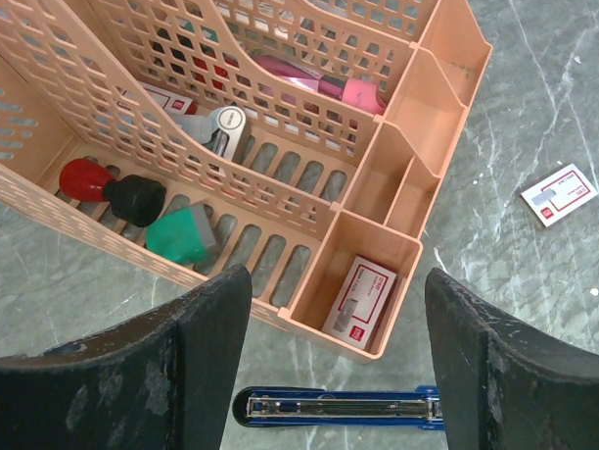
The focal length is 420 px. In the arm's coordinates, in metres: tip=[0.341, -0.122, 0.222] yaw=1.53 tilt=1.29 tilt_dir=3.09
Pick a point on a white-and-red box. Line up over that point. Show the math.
White-and-red box: pixel (564, 190)
Going straight down, the gripper lands at: (330, 337)
Offset right in the image ≈ 0.217 m
Offset up in the image ≈ 0.147 m
Image right, in the arm's axes = (cos(yaw), sin(yaw)) = (cos(1.53), sin(1.53)) = (0.041, 0.999)
Image up, in the arm's axes = (-sin(yaw), cos(yaw)) = (-0.999, 0.041)
Move = offset right × image right + offset up × image up = 0.217 × (0.041, 0.999) + 0.147 × (-0.999, 0.041) = (-0.138, 0.223) m
Goal = tip + move = (0.341, -0.122) + (-0.138, 0.223) = (0.203, 0.101) m
Distance to move = √((-0.138)² + 0.223²) = 0.262 m
Lined up already (within 0.02 m)? 0.262 ≥ 0.02, so no
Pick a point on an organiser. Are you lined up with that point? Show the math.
Organiser: pixel (301, 215)
Going straight down, the gripper lands at: (330, 337)
Offset right in the image ≈ -0.026 m
Offset up in the image ≈ 0.097 m
Image right, in the arm's axes = (cos(yaw), sin(yaw)) = (cos(1.53), sin(1.53)) = (0.041, 0.999)
Image up, in the arm's axes = (-sin(yaw), cos(yaw)) = (-0.999, 0.041)
Move = offset right × image right + offset up × image up = -0.026 × (0.041, 0.999) + 0.097 × (-0.999, 0.041) = (-0.098, -0.022) m
Goal = tip + move = (0.341, -0.122) + (-0.098, -0.022) = (0.243, -0.144) m
Distance to move = √((-0.098)² + (-0.022)²) = 0.100 m
Lined up (within 0.02 m)? 0.100 ≥ 0.02, so no
